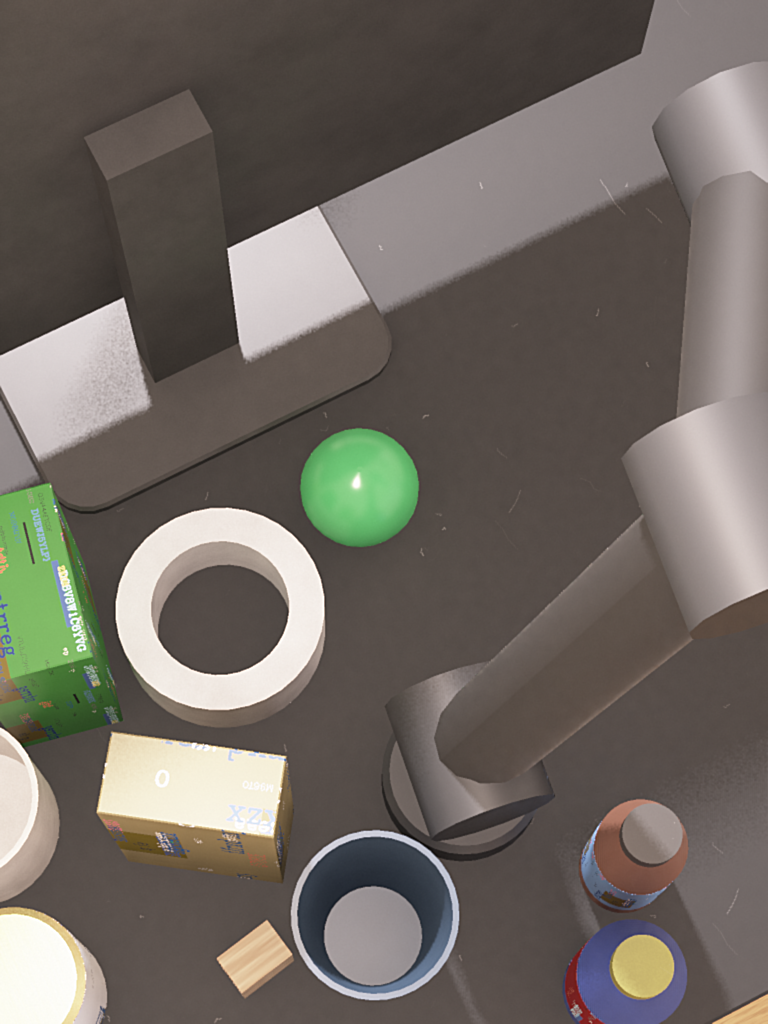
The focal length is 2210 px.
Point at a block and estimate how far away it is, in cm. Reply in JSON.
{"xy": [255, 959], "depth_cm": 116.9}
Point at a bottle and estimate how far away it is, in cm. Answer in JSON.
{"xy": [625, 976], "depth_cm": 107.4}
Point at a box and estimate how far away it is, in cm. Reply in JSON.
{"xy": [198, 806], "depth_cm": 106.3}
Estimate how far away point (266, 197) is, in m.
1.201
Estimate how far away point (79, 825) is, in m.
1.223
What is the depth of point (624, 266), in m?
1.327
